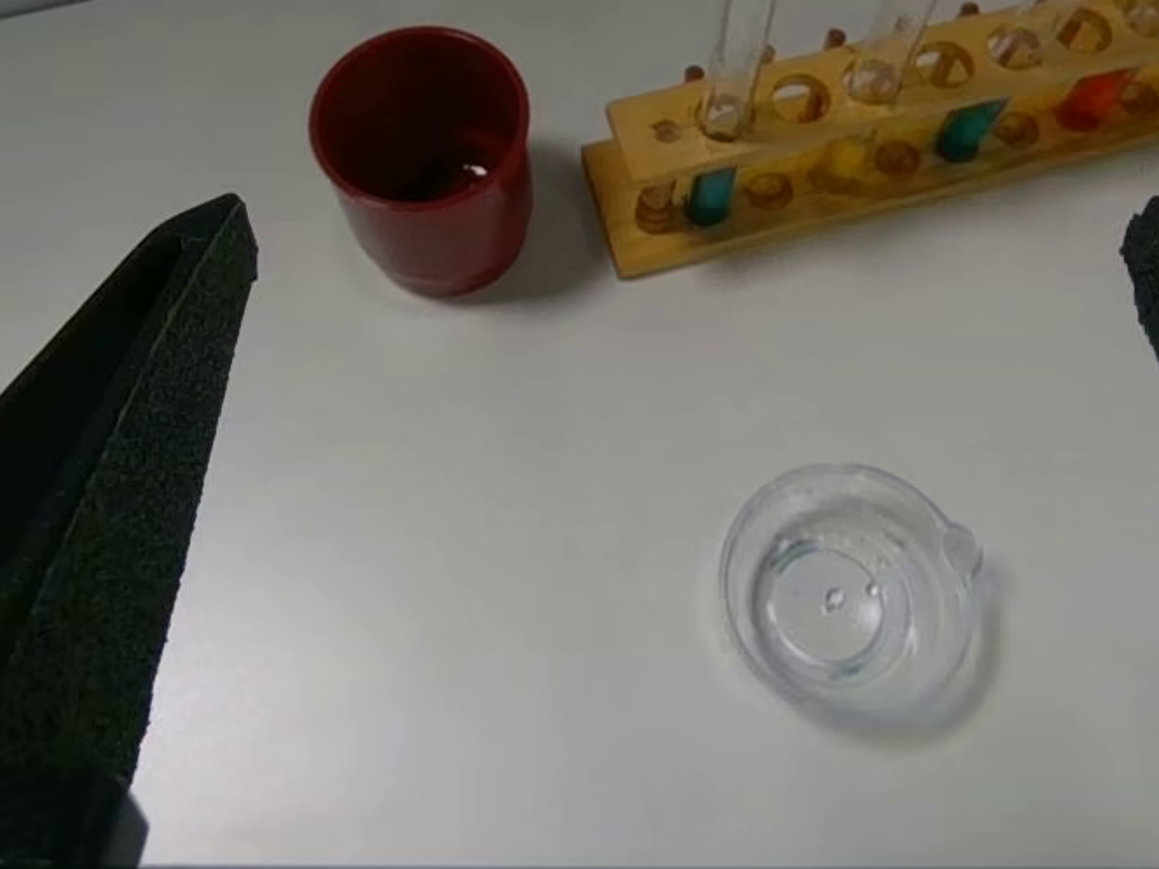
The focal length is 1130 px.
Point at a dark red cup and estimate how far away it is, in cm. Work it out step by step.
Position in the image: (421, 157)
Opposite edges: (415, 26), (426, 295)
Size in the image = sqrt((426 - 415)**2 + (295 - 26)**2) = 269 px
Real size ~ 11.0 cm
Distance from the camera = focal length * real size / size in the image = 1130 * 11.0 / 269 = 46.2 cm
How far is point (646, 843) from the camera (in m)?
0.393
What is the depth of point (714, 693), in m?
0.416
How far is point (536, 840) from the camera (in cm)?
39.5
